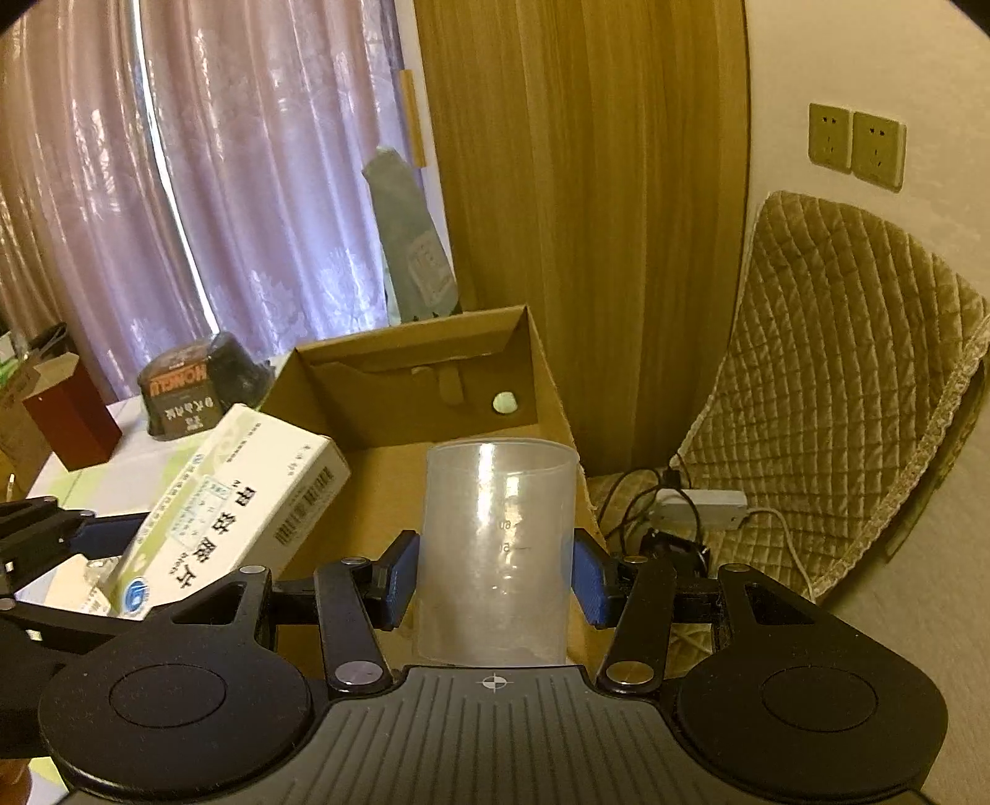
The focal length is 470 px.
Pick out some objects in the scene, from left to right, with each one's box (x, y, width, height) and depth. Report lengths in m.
1. cardboard box: [104, 404, 245, 215]; 0.166 m
2. pink curtain: [141, 0, 264, 357]; 1.016 m
3. cardboard box: [262, 307, 348, 369]; 0.413 m
4. wooden door: [415, 0, 334, 474]; 0.552 m
5. white power strip: [648, 489, 100, 42]; 0.662 m
6. quilted beige chair cover: [679, 192, 311, 405]; 0.421 m
7. beige wall socket: [808, 103, 45, 70]; 0.392 m

